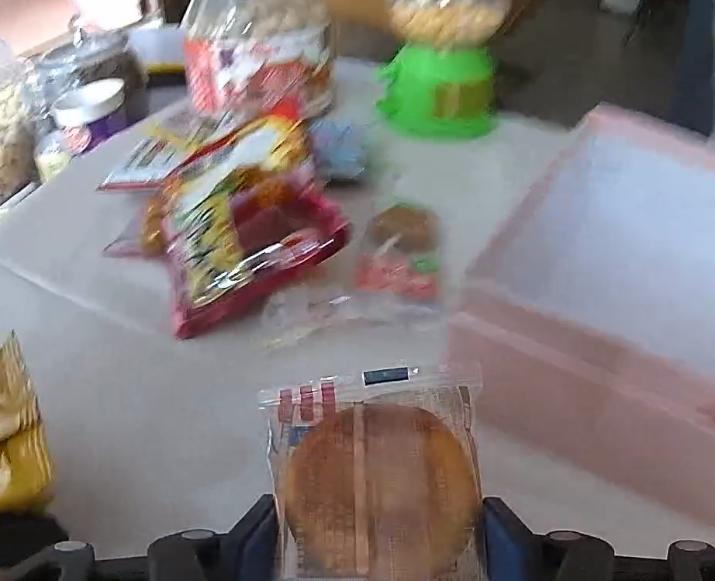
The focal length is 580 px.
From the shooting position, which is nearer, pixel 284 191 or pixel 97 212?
pixel 284 191

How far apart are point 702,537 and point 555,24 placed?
313.4 centimetres

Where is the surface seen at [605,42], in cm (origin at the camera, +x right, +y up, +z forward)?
(122.3, 130.0, 255.6)

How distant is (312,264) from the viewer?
264 millimetres

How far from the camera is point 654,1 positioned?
227.5 cm

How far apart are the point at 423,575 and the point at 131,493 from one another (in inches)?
5.59

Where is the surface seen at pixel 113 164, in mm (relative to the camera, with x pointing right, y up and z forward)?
(-190, 103, 419)

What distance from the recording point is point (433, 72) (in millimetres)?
401

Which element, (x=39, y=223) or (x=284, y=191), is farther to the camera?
(x=39, y=223)

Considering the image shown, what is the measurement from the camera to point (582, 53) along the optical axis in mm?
2379

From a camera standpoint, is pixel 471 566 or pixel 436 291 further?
pixel 436 291

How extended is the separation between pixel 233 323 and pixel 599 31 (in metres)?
3.13

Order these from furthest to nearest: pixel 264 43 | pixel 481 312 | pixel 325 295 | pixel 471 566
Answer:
pixel 264 43 > pixel 325 295 > pixel 481 312 > pixel 471 566

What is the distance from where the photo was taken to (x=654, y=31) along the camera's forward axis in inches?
102.89

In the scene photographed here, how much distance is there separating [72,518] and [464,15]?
379 mm

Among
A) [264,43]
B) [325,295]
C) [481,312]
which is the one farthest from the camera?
[264,43]

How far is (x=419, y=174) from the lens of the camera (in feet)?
1.25

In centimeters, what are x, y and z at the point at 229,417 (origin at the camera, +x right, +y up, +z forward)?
(-5.4, -5.2, 23.3)

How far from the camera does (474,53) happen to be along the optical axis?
401 mm

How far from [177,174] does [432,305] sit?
0.566 feet

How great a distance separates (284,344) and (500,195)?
0.18 meters

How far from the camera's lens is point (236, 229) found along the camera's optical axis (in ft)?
0.92

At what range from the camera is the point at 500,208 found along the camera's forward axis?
13.69 inches
